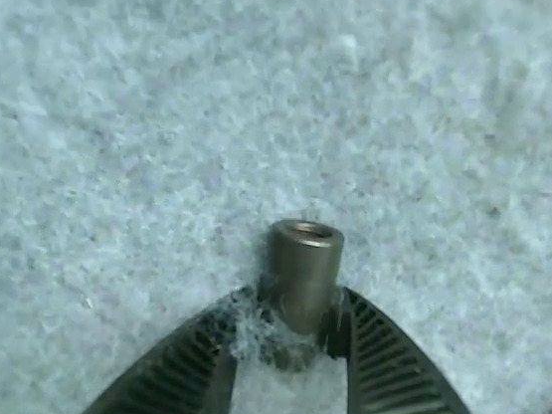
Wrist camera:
Prompt: Need the camera-distance difference: the surface at column 5, row 299 minus the dark sleeve at column 304, row 271. Report lengths in millimetres. A rough figure will do.
Response: 24 mm

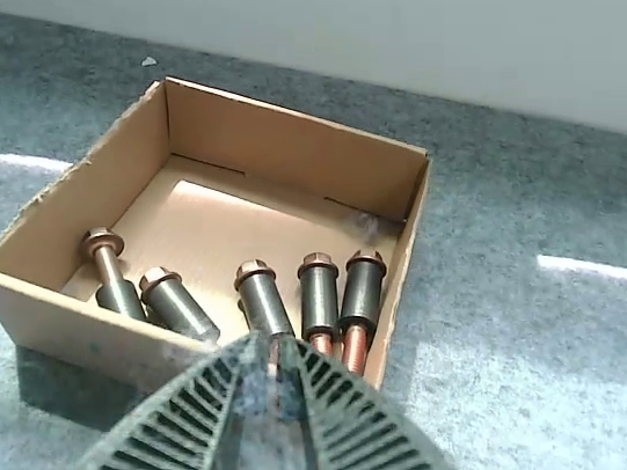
Prompt: Need the camera-distance difference: the surface at column 16, row 1 minus the surface at column 298, row 318.
(A) 718 mm (B) 1502 mm (C) 164 mm (D) 343 mm
Response: C

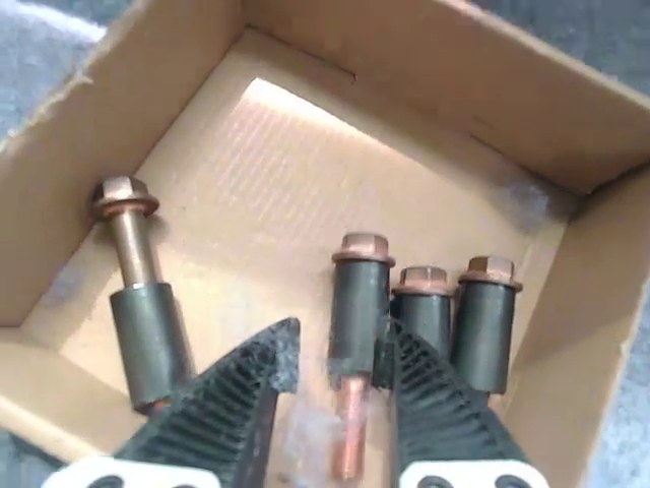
Prompt: Need the camera-distance difference: the cardboard box at column 427, row 71 minus the surface at column 611, row 375.
(A) 48 mm (B) 10 mm (C) 5 mm (D) 22 mm
Response: A

